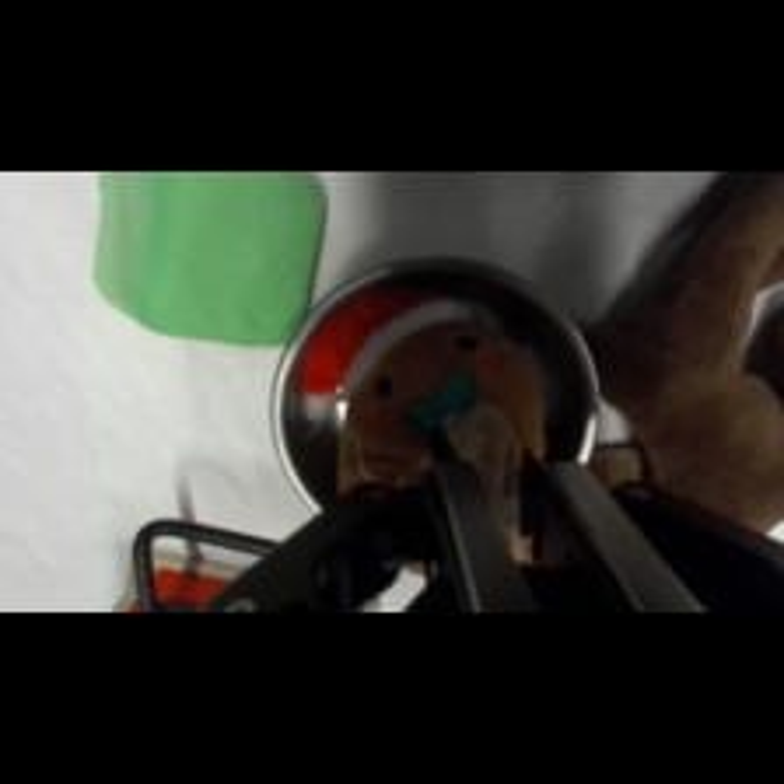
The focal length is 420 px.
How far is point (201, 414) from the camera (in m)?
0.227
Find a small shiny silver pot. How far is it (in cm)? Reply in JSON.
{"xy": [309, 456], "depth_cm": 18.4}
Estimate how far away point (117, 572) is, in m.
0.265
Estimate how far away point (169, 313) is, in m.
0.164
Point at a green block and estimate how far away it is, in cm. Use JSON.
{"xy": [225, 257], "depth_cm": 16.4}
